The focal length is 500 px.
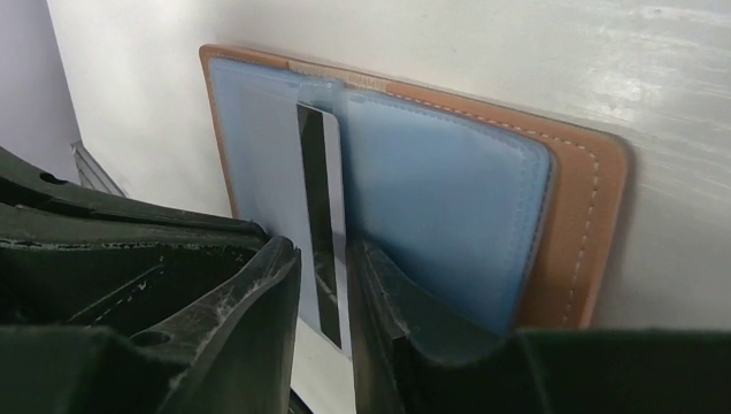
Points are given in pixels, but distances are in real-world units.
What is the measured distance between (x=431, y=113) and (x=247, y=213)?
107 millimetres

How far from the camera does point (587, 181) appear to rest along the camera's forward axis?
9.1cm

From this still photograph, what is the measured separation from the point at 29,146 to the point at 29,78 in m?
0.08

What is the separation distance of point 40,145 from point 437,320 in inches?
24.85

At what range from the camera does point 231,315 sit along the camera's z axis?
8.3 cm

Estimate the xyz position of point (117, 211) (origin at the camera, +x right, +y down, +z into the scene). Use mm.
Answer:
(-86, 1, 166)

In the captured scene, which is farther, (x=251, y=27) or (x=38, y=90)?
(x=38, y=90)

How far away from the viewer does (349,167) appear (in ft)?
0.46

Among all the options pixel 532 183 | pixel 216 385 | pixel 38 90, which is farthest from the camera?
pixel 38 90

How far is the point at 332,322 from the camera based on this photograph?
17.6 cm

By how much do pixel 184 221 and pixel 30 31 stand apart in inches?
19.77

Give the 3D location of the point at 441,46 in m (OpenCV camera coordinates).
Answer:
(0.017, -0.036, 0.110)

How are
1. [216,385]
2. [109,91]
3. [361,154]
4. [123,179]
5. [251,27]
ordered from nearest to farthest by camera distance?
[216,385] → [361,154] → [251,27] → [109,91] → [123,179]

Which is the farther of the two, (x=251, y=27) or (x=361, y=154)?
(x=251, y=27)

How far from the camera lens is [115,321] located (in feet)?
0.53

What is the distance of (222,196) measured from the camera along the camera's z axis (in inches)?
9.65

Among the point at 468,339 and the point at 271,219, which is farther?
the point at 271,219

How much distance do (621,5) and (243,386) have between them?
0.265 ft

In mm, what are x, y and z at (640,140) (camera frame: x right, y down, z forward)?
(45, -11, 84)

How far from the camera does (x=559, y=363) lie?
0.109 ft

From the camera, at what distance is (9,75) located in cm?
51.7

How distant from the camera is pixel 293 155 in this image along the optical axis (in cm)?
15.6

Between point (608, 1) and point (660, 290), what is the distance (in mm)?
50
